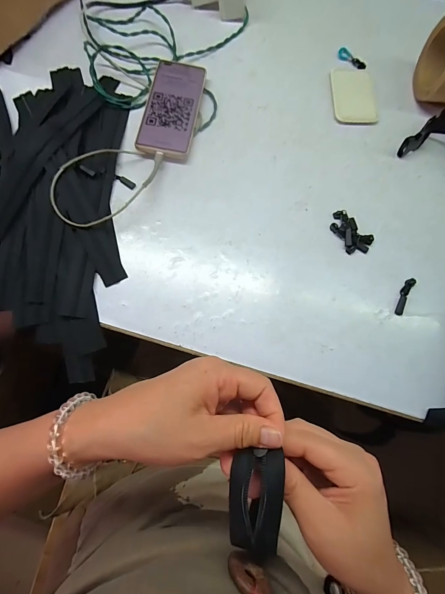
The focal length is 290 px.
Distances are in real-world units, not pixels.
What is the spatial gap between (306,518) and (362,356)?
0.22 m

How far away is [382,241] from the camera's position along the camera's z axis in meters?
0.40

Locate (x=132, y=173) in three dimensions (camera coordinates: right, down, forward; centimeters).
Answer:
(-12.9, -17.8, 42.0)

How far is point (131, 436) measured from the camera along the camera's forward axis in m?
0.18

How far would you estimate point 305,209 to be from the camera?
0.41m

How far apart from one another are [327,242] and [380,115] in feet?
0.78

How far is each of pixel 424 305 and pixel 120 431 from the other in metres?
0.39

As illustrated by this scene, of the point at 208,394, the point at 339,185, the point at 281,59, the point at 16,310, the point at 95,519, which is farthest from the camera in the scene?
the point at 281,59

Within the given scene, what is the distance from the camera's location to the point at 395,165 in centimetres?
43.4

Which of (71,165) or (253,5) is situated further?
(253,5)

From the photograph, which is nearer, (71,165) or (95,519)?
(95,519)

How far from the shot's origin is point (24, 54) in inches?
18.55

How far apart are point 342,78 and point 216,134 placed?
0.759 feet

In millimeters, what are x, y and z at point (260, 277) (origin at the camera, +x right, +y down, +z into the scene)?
(50, -26, 384)

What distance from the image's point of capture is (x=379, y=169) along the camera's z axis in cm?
43.0

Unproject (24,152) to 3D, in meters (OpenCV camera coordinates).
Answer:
(-0.265, -0.194, 0.392)

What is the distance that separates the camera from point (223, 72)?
46.7 cm

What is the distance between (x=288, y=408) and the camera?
55.6 centimetres

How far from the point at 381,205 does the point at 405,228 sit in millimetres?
46

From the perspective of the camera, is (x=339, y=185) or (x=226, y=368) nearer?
(x=226, y=368)

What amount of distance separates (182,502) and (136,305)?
0.22m

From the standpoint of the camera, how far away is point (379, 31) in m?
0.50

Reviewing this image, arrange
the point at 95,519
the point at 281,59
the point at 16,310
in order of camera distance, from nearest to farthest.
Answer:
the point at 95,519
the point at 16,310
the point at 281,59
